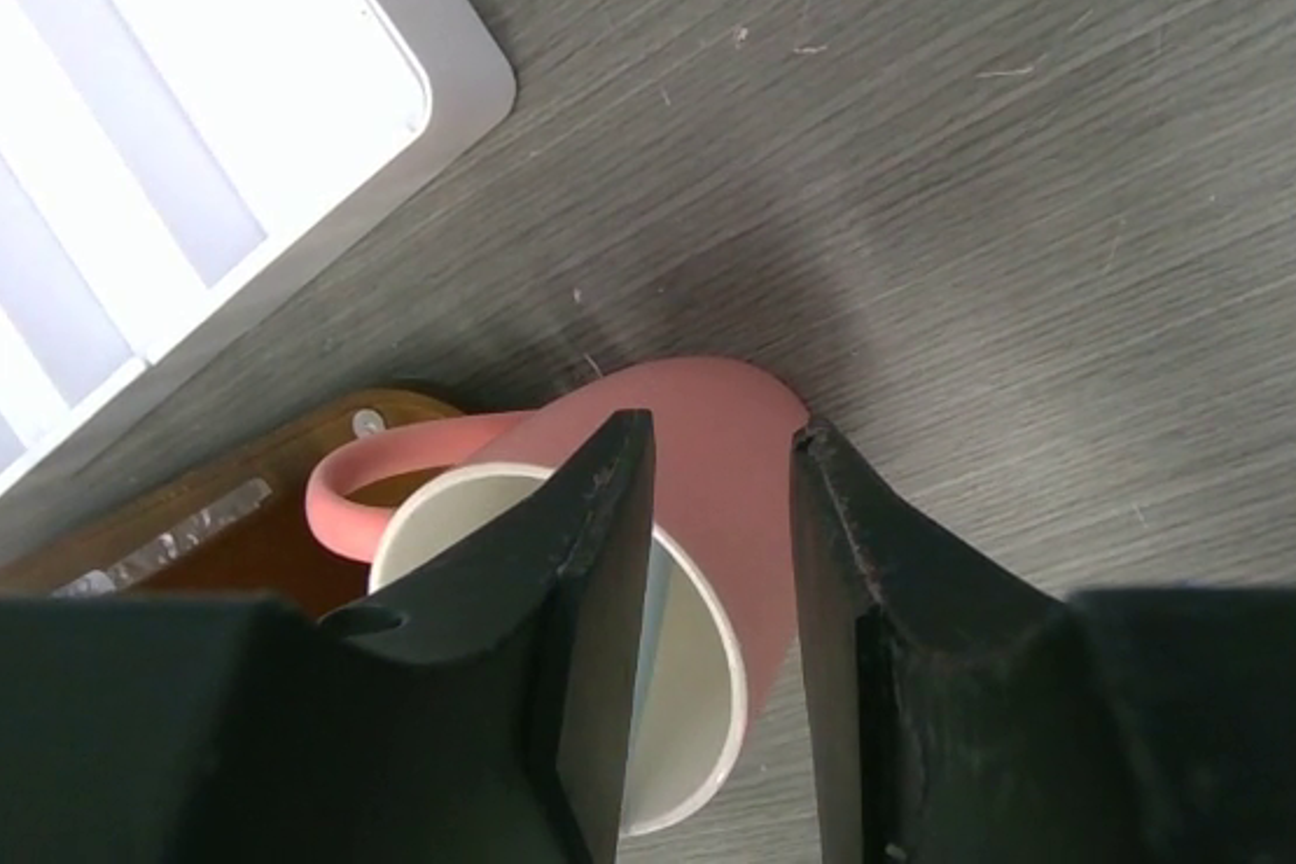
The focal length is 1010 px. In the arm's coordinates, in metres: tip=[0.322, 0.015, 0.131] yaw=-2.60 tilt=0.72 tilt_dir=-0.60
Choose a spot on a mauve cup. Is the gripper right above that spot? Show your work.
Mauve cup: pixel (729, 419)
Spot straight below the gripper: (883, 287)
Error right in the picture ~ -0.025 m
Error up in the picture ~ -0.024 m
Picture right, in the arm's axes = (cos(yaw), sin(yaw)) = (cos(-2.60), sin(-2.60)) = (-0.857, -0.516)
Picture up, in the arm's axes = (-sin(yaw), cos(yaw)) = (0.516, -0.857)
Move = error right * picture right + error up * picture up = -0.025 * (-0.857, -0.516) + (-0.024) * (0.516, -0.857) = (0.009, 0.033) m
Goal = tip + move = (0.322, 0.015) + (0.009, 0.033) = (0.331, 0.048) m
Length of the move = sqrt(0.009**2 + 0.033**2) = 0.034 m
Lined up (within 0.02 m)? 0.034 >= 0.02, so no
